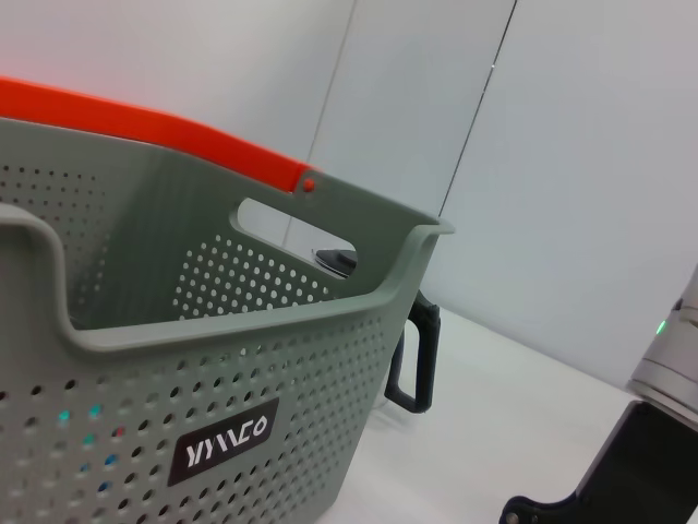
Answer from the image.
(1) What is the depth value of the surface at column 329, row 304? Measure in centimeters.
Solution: roughly 28.6 cm
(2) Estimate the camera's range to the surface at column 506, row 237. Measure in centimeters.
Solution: roughly 94.9 cm
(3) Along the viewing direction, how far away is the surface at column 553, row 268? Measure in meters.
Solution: roughly 0.918 m
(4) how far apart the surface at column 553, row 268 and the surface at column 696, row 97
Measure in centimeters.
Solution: roughly 27.1 cm
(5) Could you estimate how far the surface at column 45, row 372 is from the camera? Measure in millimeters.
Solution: roughly 183 mm
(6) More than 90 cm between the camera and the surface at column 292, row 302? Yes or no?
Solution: no
